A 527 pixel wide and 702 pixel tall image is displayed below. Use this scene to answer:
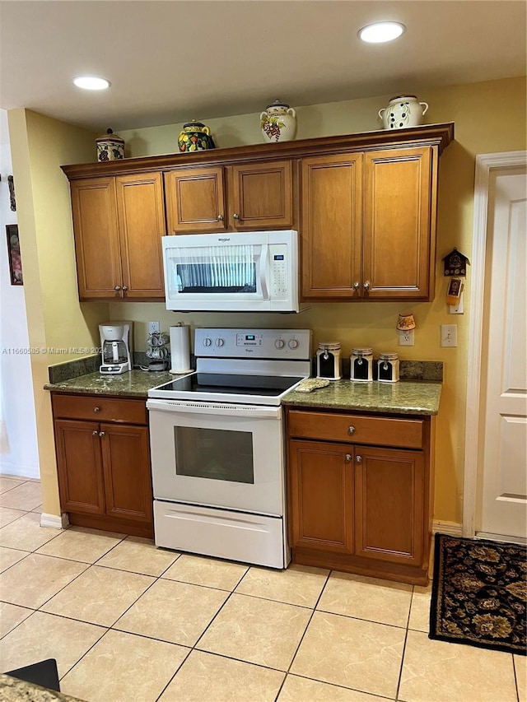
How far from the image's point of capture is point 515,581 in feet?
8.25

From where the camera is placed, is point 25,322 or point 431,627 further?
point 25,322

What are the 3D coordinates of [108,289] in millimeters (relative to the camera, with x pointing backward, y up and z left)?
(-3188, 385, 967)

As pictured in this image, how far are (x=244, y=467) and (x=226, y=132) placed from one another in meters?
1.97

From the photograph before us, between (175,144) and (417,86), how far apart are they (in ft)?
4.82

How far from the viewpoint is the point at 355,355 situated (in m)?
2.90

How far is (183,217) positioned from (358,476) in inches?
67.8

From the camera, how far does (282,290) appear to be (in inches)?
107

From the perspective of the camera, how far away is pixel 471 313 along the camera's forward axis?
2779mm

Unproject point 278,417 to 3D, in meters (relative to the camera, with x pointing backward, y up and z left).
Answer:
(-2.55, -0.33, -0.08)

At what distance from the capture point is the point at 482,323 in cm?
279

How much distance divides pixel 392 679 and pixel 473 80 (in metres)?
2.75

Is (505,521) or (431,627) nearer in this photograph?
(431,627)

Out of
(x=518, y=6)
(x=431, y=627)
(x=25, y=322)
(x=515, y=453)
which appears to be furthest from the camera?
(x=25, y=322)

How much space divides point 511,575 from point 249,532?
134 centimetres

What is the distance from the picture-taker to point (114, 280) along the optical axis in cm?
316

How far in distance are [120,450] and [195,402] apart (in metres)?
0.63

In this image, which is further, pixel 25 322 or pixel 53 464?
pixel 25 322

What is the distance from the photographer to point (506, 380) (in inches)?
111

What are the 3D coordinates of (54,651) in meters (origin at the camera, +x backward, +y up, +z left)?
(-2.14, -1.26, 0.88)

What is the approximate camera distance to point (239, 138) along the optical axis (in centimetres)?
306

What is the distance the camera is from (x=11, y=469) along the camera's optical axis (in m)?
4.13

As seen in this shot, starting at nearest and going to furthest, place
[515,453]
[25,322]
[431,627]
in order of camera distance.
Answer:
[431,627]
[515,453]
[25,322]
